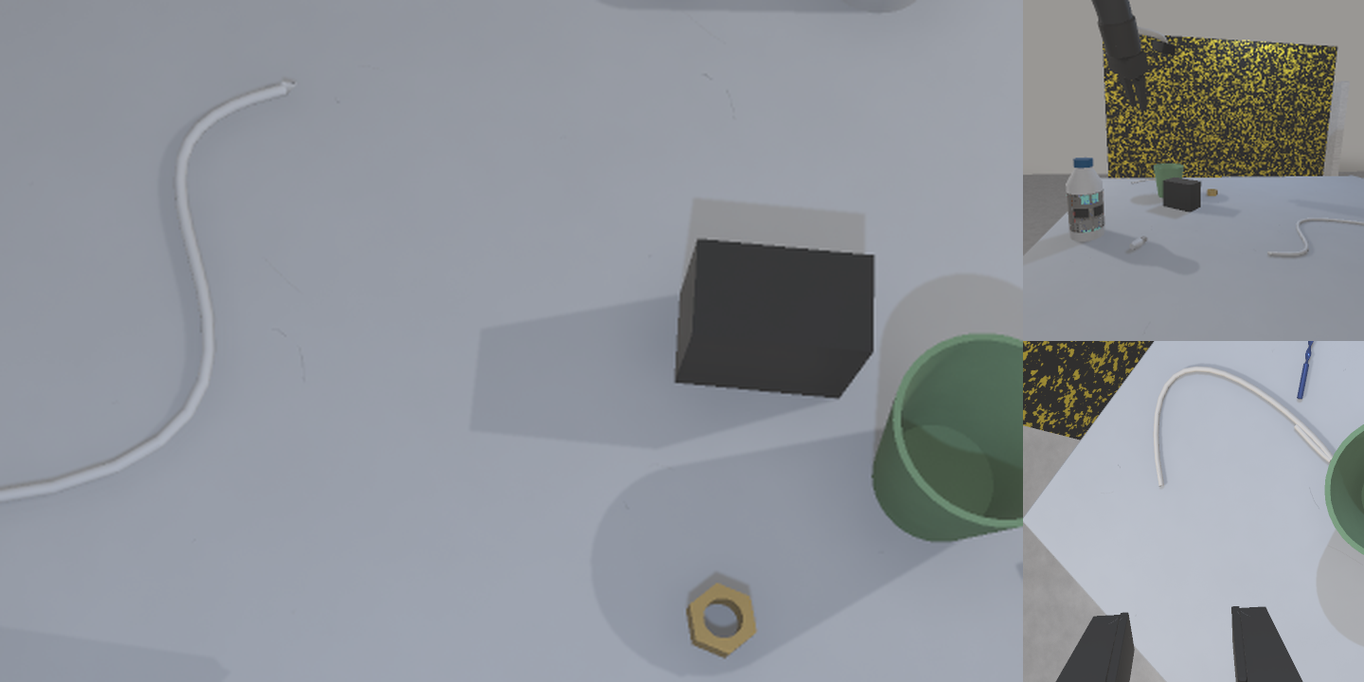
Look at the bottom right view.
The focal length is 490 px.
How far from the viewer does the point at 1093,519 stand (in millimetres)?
411

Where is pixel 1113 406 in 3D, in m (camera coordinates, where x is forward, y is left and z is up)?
(0.405, 0.065, 0.086)

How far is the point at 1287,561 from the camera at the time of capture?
349 mm

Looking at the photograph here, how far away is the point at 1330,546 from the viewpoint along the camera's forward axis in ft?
1.107

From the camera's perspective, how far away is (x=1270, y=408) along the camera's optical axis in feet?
1.165

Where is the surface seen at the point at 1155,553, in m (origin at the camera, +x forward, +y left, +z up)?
(0.389, 0.029, -0.033)

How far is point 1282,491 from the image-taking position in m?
0.351

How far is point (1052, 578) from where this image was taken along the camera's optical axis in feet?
4.703

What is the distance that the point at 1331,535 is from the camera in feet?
1.106

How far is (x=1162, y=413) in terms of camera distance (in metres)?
0.388

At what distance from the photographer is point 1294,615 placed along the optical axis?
34.6cm
